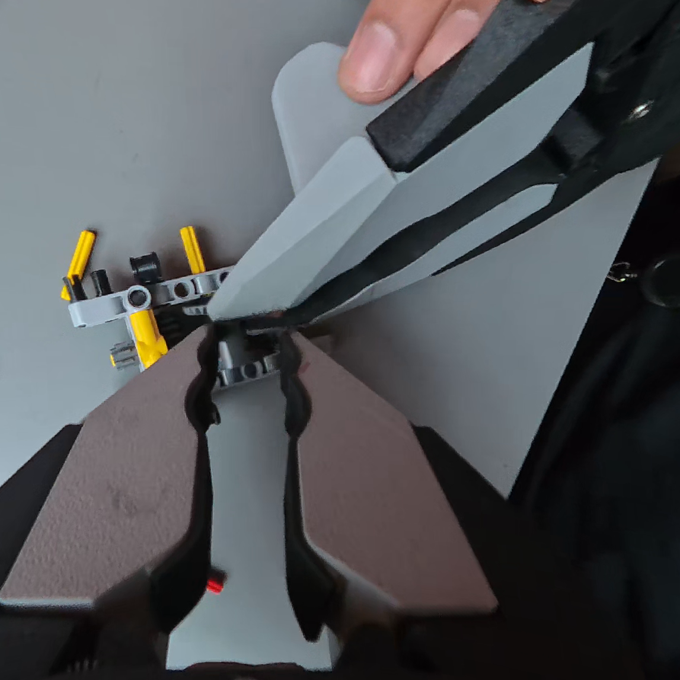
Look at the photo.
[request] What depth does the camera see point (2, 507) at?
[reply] Around 6.6 cm
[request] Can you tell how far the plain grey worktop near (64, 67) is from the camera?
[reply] Around 14.8 cm
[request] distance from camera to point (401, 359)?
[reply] Around 20.1 cm
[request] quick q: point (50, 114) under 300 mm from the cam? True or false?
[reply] True
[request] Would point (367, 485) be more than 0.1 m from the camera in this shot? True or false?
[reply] False
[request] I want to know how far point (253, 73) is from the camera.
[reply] Around 17.5 cm
